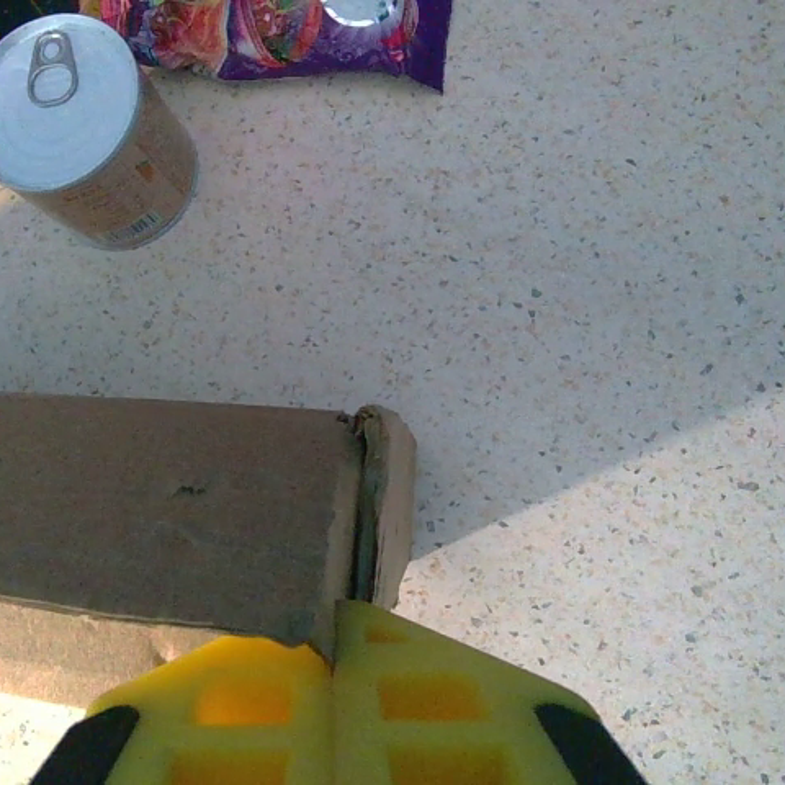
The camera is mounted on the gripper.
Would turning the camera to the right make the purple packet at (229, 40) drift toward the edge of the frame? Format: JSON
=> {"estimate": "yes"}
Where should a highlight box go to cover the purple packet at (229, 40), left or right? Format: JSON
=> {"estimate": "left"}
